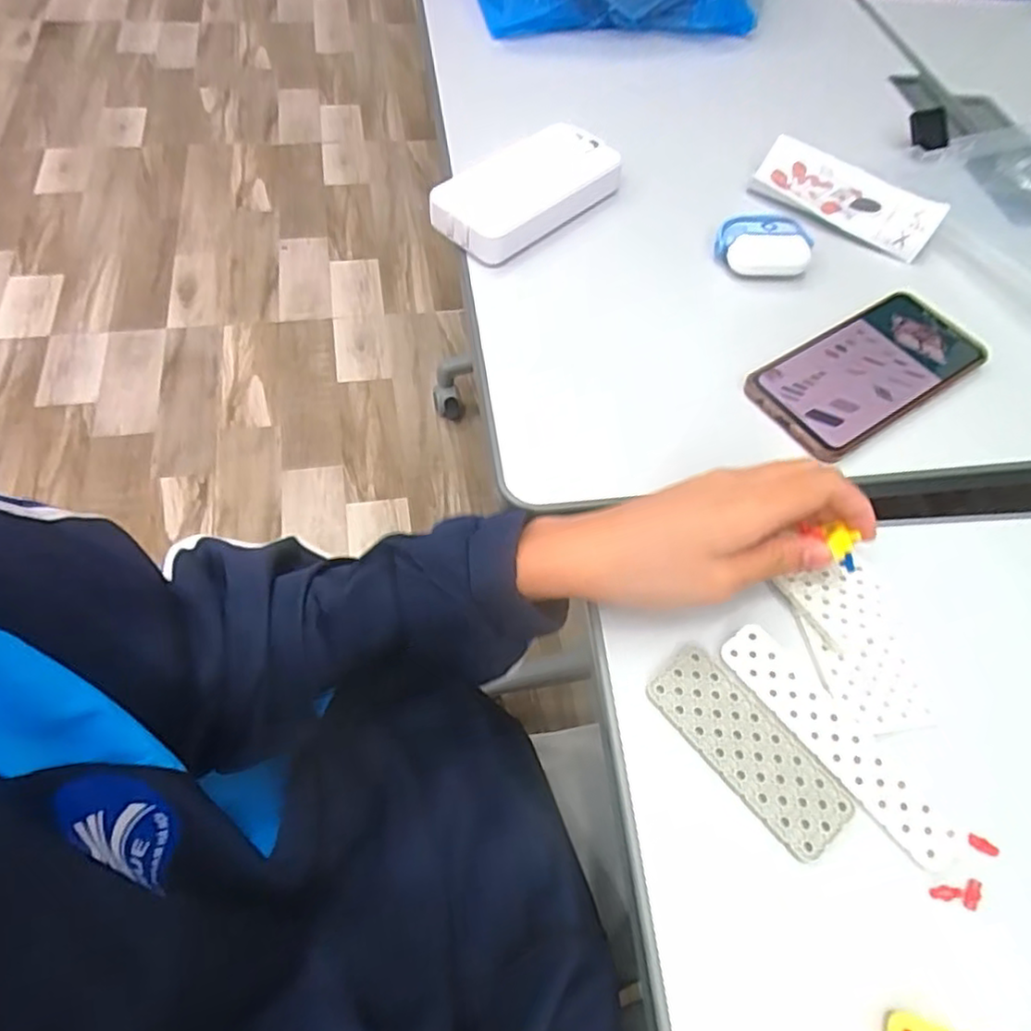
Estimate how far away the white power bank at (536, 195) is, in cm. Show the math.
Edge pixels: (447, 238), (606, 143)
True size across the line of sight ≈ 13.7 cm
Size in pixels = sqrt((606 - 447)^2 + (238 - 143)^2) = 185 px
Focal length ≈ 670 px
Distance = focal length * true size / size in pixels = 670 * 13.7 / 185 = 49.6 cm
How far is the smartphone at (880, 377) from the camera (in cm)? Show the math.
Edge pixels: (777, 425), (942, 316)
True size across the line of sight ≈ 12.7 cm
Size in pixels = sqrt((942 - 777)^2 + (425 - 316)^2) = 198 px
Distance = focal length * true size / size in pixels = 670 * 12.7 / 198 = 43.0 cm
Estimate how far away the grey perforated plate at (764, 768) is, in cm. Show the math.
Edge pixels: (666, 662), (833, 841)
True size across the line of sight ≈ 11.4 cm
Size in pixels = sqrt((833 - 666)^2 + (841 - 662)^2) = 245 px
Distance = focal length * true size / size in pixels = 670 * 11.4 / 245 = 31.2 cm
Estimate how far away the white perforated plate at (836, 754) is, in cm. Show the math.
Edge pixels: (736, 634), (956, 867)
True size across the line of sight ≈ 14.9 cm
Size in pixels = sqrt((956 - 736)^2 + (867 - 634)^2) = 320 px
Distance = focal length * true size / size in pixels = 670 * 14.9 / 320 = 31.2 cm
